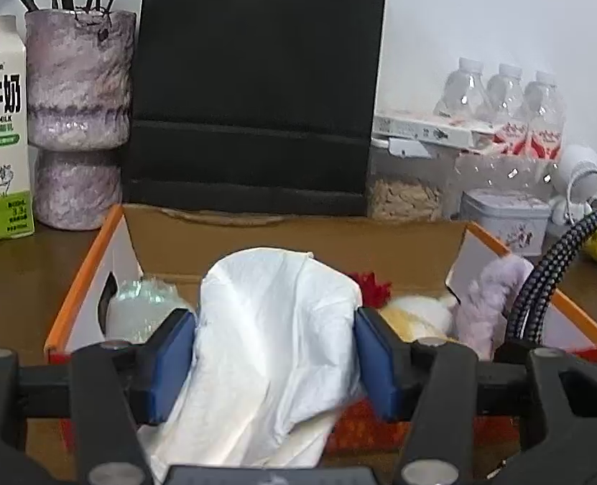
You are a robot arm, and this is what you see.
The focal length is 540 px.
distance pixel 463,77 and pixel 437,324
Measure in centimetres.
=> 42.5cm
Depth-wise, which is further back, pixel 172,189 or pixel 243,330?
=> pixel 172,189
How far from the camera would you say pixel 437,324 is? Measure in centimetres.
=> 35.6cm
How far are pixel 519,197 and pixel 169,371 from each other? Measure in centimetres.
=> 62.5cm
What's the range from the camera to pixel 169,371? Measure in centimetres.
=> 11.4cm
What is the true 3D distance from pixel 172,189 to pixel 243,330? Measure in centimetres.
=> 44.3cm
